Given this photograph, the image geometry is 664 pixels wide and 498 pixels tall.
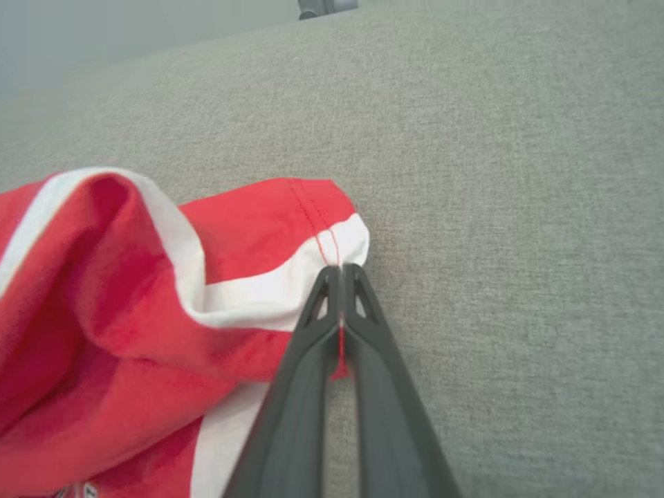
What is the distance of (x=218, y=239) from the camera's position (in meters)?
0.14

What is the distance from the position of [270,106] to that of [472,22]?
0.462 ft

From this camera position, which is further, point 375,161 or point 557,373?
point 375,161

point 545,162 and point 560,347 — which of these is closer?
point 560,347

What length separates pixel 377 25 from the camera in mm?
237

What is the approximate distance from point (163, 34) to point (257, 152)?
1.826 feet

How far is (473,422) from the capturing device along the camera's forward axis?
4.60 inches

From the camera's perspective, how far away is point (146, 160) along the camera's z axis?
0.743ft

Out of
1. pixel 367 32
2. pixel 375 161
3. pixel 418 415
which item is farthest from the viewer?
pixel 367 32

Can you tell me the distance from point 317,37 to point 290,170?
130 mm

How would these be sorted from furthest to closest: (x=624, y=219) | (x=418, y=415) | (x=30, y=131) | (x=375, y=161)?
(x=30, y=131)
(x=375, y=161)
(x=624, y=219)
(x=418, y=415)

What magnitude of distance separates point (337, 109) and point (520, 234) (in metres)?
0.12

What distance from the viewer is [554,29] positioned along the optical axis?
7.67 inches

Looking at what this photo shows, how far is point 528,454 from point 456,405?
0.084 feet

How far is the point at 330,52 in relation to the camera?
0.23 metres

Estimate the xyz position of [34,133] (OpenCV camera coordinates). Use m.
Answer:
(-0.272, -0.106, 0.297)

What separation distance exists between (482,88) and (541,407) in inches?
6.17

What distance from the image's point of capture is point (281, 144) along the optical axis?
0.654 feet

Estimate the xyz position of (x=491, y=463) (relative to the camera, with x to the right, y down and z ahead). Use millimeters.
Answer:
(53, 71, 111)

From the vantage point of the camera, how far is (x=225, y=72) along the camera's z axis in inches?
10.06

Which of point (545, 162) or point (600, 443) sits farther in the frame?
point (545, 162)

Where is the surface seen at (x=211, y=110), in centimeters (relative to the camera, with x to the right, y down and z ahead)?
(-8.4, -9.7, 23.5)

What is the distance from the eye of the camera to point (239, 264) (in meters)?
0.13
